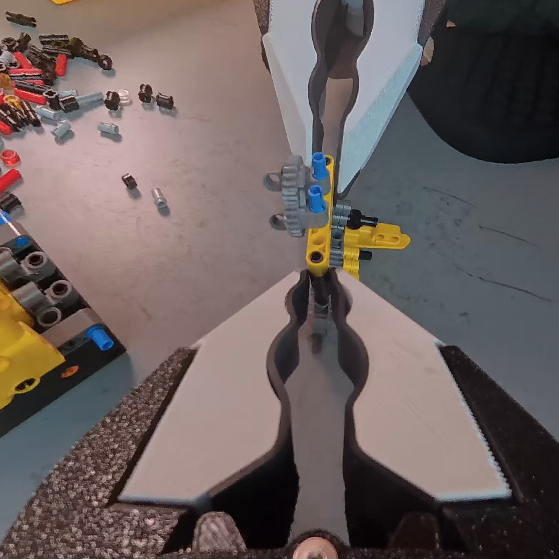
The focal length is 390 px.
Prompt: closer to camera: the surface at (46, 391) or the surface at (405, 179)?
[A] the surface at (405, 179) [B] the surface at (46, 391)
Response: B

Prompt: closer to camera: the surface at (396, 457) or the surface at (340, 199)?
[A] the surface at (340, 199) [B] the surface at (396, 457)
Response: B

Prompt: closer to camera: the surface at (366, 441) or the surface at (402, 67)?
[A] the surface at (402, 67) [B] the surface at (366, 441)
Response: B

Prompt: The surface at (24, 267) — depth?
[A] 159 millimetres [B] 768 millimetres [C] 1688 millimetres [D] 349 millimetres
Response: A

Prompt: Estimate the true distance between the surface at (340, 199) and the surface at (24, 267).
[A] 82 millimetres [B] 125 millimetres
Response: B

Prompt: How far is the surface at (396, 457) from the surface at (405, 179)?
[A] 206 millimetres [B] 46 millimetres [C] 97 millimetres [D] 21 millimetres
Response: A

